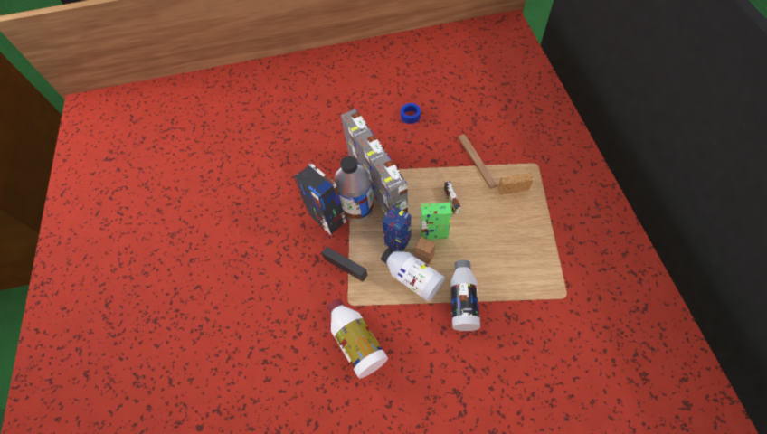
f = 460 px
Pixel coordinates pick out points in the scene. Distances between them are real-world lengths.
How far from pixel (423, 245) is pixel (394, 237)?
56 millimetres.
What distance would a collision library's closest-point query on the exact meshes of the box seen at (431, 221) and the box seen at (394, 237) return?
20 millimetres.
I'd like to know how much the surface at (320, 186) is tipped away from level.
0°.
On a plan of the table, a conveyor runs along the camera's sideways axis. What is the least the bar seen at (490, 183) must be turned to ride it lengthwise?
68°.
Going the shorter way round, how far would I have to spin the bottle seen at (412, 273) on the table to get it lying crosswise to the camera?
39°.
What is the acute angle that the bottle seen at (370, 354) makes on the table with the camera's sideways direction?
57°.
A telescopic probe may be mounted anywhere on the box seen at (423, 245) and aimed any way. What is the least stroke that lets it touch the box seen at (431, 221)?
17 millimetres.
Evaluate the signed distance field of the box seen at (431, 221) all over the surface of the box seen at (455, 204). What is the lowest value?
35 millimetres.
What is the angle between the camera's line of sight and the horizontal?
61°.
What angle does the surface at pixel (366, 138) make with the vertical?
90°.
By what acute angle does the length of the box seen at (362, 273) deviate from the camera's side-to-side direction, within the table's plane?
32°.
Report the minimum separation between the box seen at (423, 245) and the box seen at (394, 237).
26 millimetres.
